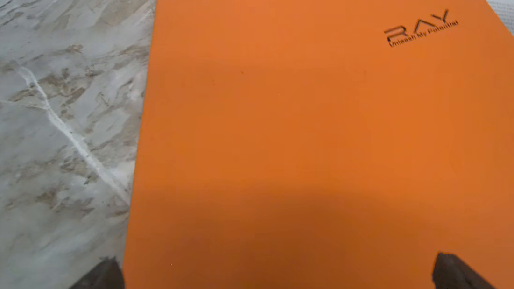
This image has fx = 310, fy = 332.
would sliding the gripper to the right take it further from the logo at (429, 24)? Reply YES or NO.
NO
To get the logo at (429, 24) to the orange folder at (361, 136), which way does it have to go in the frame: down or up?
down
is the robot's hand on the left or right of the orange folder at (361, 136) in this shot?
left
